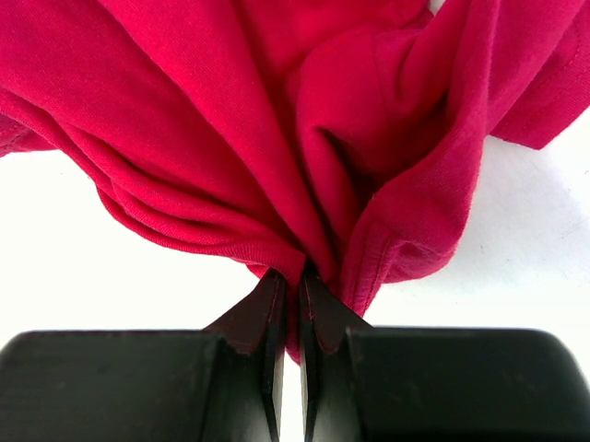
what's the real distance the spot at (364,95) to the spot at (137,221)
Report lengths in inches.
I'd say 4 inches.

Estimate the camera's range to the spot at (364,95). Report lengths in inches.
Roughly 5 inches from the viewpoint.

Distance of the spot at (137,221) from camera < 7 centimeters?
no

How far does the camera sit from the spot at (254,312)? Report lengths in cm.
It's about 9 centimeters away.

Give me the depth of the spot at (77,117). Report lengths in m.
Roughly 0.11 meters.

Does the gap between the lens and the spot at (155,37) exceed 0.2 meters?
no

